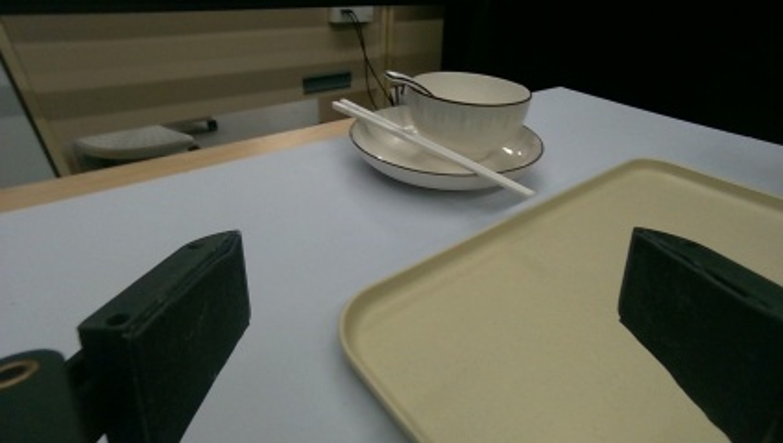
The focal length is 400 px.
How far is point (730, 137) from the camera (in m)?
0.498
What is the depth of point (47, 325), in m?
0.206
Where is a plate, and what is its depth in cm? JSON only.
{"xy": [414, 174], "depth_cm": 31.2}
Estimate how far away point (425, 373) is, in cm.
18.9
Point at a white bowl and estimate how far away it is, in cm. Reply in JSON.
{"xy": [468, 119], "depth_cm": 32.9}
